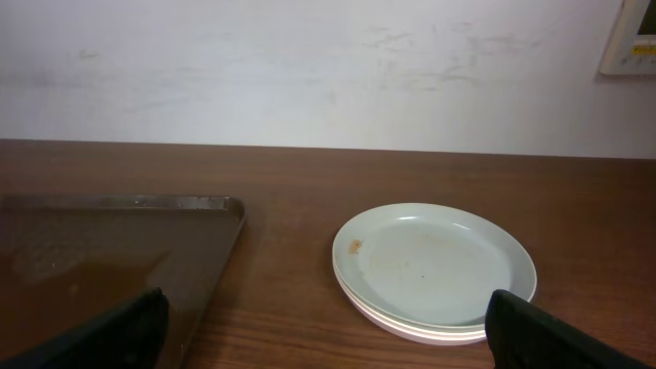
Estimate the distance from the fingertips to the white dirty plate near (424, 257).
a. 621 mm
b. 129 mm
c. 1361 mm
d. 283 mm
d. 283 mm
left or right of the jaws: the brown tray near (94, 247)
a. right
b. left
b. left
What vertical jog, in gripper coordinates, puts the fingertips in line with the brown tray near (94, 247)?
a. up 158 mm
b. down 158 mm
b. down 158 mm
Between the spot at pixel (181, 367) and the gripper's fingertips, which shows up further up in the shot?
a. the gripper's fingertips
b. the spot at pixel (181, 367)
a. the gripper's fingertips
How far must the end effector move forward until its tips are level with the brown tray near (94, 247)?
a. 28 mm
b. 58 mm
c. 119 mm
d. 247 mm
d. 247 mm
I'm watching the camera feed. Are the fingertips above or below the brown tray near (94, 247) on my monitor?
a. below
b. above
a. below
